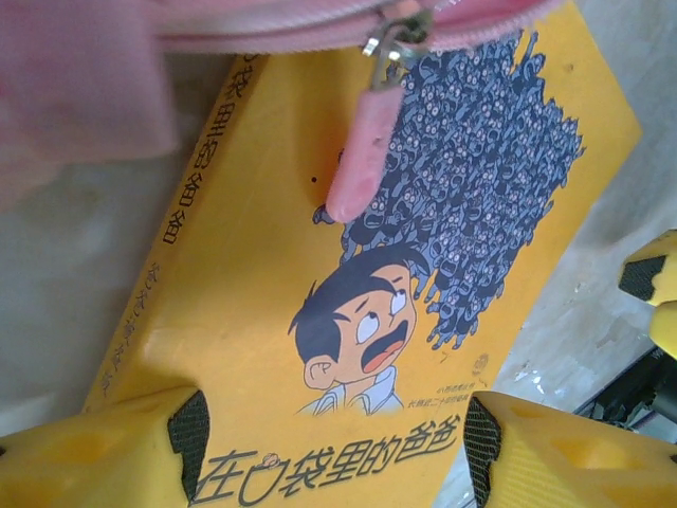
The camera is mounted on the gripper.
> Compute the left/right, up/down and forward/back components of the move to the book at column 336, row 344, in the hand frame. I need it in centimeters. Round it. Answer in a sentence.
From the current fingertip position, the book is reached by moving 0 cm to the right, 0 cm up and 2 cm forward.
